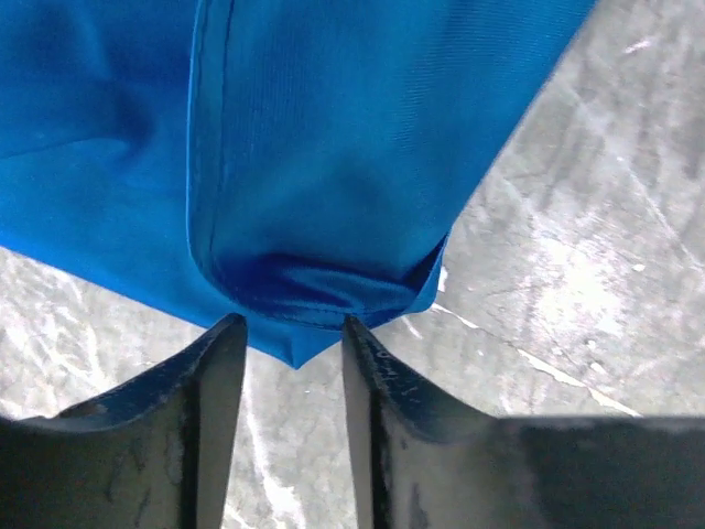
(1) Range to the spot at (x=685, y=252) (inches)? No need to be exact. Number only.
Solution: 6
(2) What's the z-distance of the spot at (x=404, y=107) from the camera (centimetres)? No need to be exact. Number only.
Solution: 13
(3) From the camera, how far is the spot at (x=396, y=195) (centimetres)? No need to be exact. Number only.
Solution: 15
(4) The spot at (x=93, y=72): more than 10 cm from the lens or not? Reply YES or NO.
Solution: YES
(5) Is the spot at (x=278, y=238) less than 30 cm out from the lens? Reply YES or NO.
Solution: YES
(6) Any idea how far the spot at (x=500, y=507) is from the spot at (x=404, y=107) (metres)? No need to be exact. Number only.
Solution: 0.12
